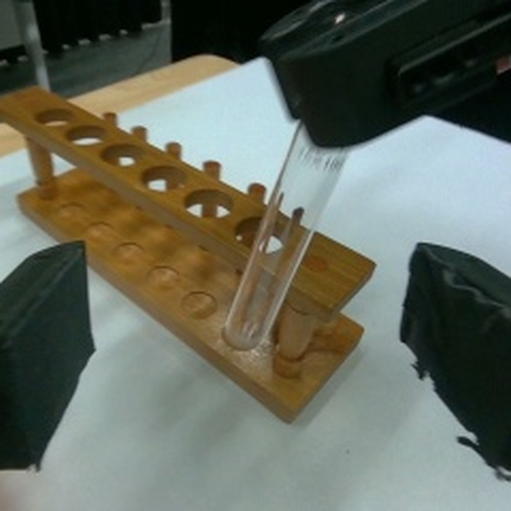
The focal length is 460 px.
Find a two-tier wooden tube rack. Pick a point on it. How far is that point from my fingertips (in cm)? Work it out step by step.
Where the fingertips would meet: at (243, 286), depth ≈ 11.4 cm
Two-tier wooden tube rack: at (179, 250), depth ≈ 28.9 cm
Forward = object depth - fingertip depth = 28.9 - 11.4 = 17.5 cm
Right of the fingertips ≈ -2.5 cm
Down from the fingertips ≈ -1.1 cm
Straight-line distance = √(forward² + right² + down²) = √(17.5² + (-2.5)² + (-1.1)²) = 17.7 cm
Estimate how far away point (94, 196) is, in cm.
32.7
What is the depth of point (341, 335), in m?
0.246
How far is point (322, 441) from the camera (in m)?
0.218
